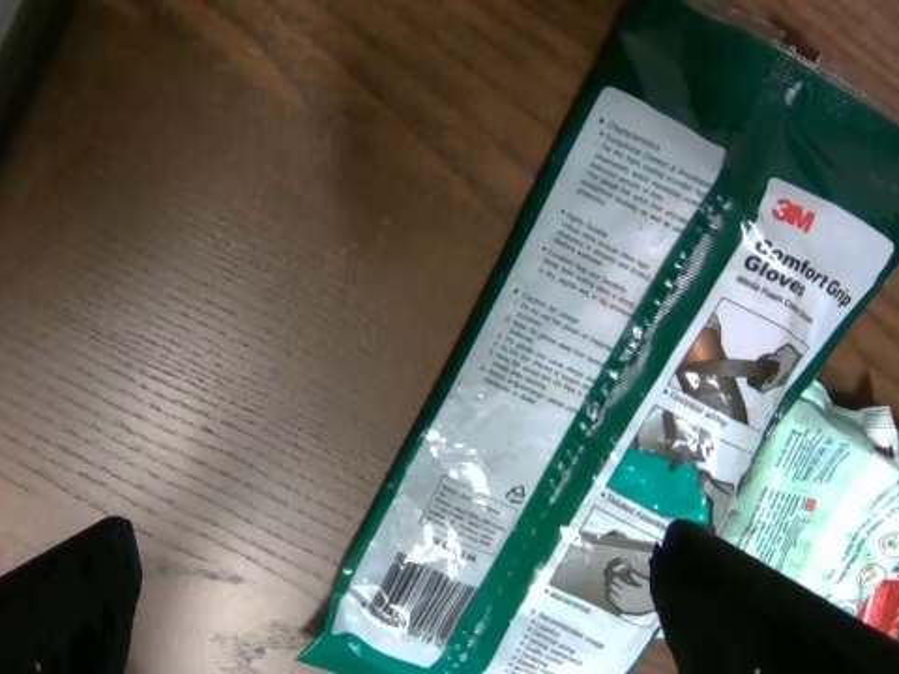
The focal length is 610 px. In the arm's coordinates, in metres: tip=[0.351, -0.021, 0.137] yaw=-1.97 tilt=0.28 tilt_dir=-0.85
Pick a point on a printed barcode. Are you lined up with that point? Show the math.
Printed barcode: at (422, 600)
Spot straight below the gripper: (343, 349)
Gap right in the picture ≈ 0.032 m
Gap up in the picture ≈ -0.104 m
Picture right, in the arm's axes = (cos(yaw), sin(yaw)) = (cos(-1.97), sin(-1.97)) = (-0.389, -0.921)
Picture up, in the arm's axes = (-sin(yaw), cos(yaw)) = (0.921, -0.389)
Move = gap right × picture right + gap up × picture up = 0.032 × (-0.389, -0.921) + (-0.104) × (0.921, -0.389) = (-0.108, 0.011) m
New position = tip + move = (0.351, -0.021) + (-0.108, 0.011) = (0.243, -0.010) m
Length of the move = √((-0.108)² + 0.011²) = 0.109 m
Lined up (within 0.02 m)? 0.109 ≥ 0.02, so no
